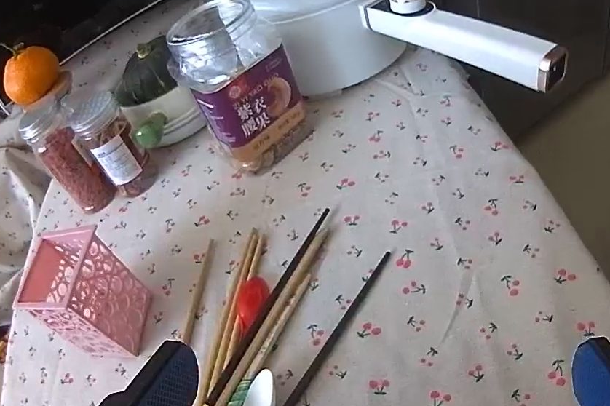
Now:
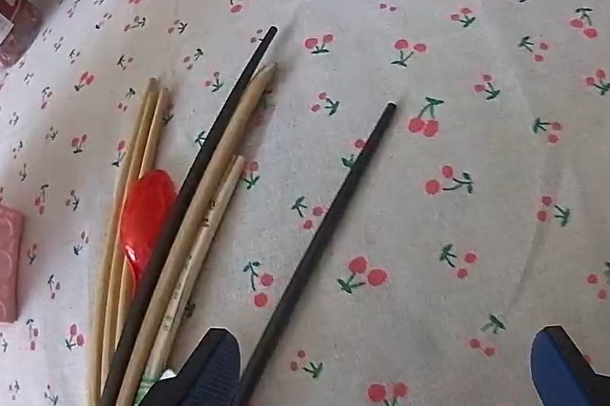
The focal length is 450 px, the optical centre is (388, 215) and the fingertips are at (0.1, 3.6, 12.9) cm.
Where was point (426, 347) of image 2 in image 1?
[399, 362]
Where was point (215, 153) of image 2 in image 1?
[294, 271]
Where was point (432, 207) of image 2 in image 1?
[405, 299]
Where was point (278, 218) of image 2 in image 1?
[327, 304]
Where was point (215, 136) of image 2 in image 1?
[294, 263]
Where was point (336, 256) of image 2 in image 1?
[356, 321]
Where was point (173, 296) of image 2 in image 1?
[266, 340]
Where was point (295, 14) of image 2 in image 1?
[339, 202]
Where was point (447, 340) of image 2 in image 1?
[410, 359]
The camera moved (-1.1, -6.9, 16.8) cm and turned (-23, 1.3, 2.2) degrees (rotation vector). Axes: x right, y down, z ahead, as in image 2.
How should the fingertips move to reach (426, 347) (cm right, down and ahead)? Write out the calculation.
Same point in image 1: (399, 362)
Lens distortion: small
Corrected for the turn = (399, 362) rotated by (23, -1.3, -2.2) degrees = (390, 176)
Shift in y = 176 − 347 = -171 px
Pixels from centre = 176 − 215 = -39 px
Depth = (focal length × move down − pixels from centre × move ahead) / shift = (450 × (-6.9) − (-39) × 16.8) / (-171) = (-3105 − (-655.2)) / (-171) = -2449.8 / (-171) = 14.3 cm
Right of the camera = (x − centre x) × depth / focal length = (426 − 388) × 14.3 / 450 = 1.2 cm
Down from the camera = (y − centre y) × depth / focal length = (347 − 215) × 14.3 / 450 = 4.2 cm
From the fingertips = (right, down, depth) − fingertips = (1.2, 4.2, 14.3) − (0.1, 3.6, 12.9) = (1.1, 0.6, 1.4) cm
Between the fingers? maybe
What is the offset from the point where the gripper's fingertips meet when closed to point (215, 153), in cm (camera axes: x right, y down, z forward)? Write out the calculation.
Same point in image 1: (294, 271)
Lens distortion: too large to triangulate
Estimated depth ≈ 17.9 cm
Right of the camera ≈ -7.3 cm
Down from the camera ≈ -2.6 cm
From the fingertips = (right, down, depth) − fingertips = (-7.3, -2.6, 17.9) − (0.1, 3.6, 12.9) = (-7.4, -6.2, 5.0) cm
Between the fingers? no
